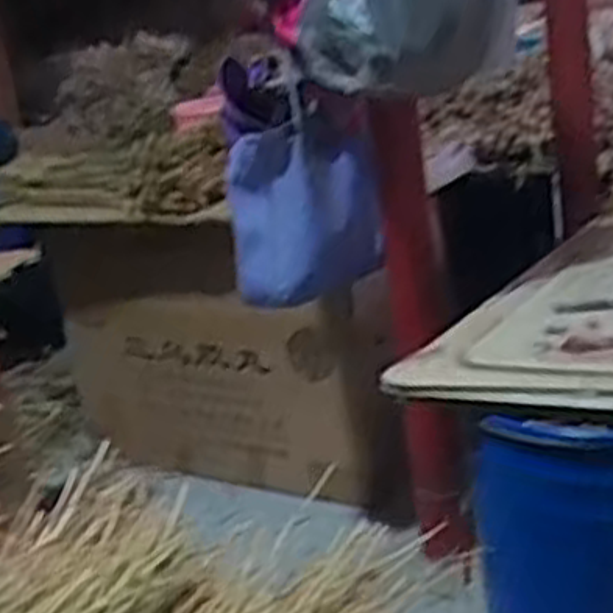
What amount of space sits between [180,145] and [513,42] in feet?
2.594

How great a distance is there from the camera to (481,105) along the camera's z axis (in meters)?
2.463

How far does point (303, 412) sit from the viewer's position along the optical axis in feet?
6.713

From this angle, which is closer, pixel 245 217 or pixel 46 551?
pixel 46 551

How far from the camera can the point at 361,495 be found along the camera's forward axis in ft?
6.878

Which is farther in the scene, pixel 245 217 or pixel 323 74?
pixel 245 217

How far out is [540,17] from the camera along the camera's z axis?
7.508 ft

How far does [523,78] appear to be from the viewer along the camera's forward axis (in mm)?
2454

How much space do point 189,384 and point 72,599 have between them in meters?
1.522

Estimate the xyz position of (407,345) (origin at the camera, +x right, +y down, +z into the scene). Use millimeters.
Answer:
(188, 73, 2040)

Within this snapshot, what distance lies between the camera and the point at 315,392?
200.6cm

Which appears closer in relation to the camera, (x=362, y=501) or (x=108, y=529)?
(x=108, y=529)

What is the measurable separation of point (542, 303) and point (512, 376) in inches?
10.28

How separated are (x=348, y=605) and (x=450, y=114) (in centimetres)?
191.6

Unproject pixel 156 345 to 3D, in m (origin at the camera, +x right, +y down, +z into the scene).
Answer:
(-0.299, 0.078, 2.196)

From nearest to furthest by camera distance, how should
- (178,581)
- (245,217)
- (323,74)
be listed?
1. (178,581)
2. (323,74)
3. (245,217)

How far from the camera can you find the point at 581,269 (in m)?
1.625

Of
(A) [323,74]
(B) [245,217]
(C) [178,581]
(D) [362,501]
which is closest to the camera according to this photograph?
(C) [178,581]

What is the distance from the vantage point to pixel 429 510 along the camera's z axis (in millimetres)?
1817

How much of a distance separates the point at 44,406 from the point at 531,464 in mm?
1750

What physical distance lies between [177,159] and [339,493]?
699mm

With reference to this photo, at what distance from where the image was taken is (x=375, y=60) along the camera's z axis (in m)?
1.398

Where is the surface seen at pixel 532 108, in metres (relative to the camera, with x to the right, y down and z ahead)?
(0.511, -0.446, 2.518)
